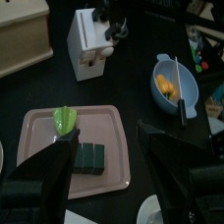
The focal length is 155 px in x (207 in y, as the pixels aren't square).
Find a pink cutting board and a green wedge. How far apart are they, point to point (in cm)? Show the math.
Pink cutting board: at (112, 129), depth ≈ 35.4 cm
Green wedge: at (66, 121), depth ≈ 30.8 cm
Difference across the image ≈ 9.7 cm
Depth difference = 35.4 − 30.8 = 4.6 cm
Total distance = √(difference across the image² + depth difference²) = √(9.7² + 4.6²) = 10.7 cm
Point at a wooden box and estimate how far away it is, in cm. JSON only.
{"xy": [15, 25], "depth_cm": 32.3}
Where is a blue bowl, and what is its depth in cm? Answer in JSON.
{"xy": [189, 86], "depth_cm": 40.9}
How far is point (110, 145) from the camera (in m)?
0.337
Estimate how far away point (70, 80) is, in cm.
39.1
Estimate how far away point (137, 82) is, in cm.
42.7
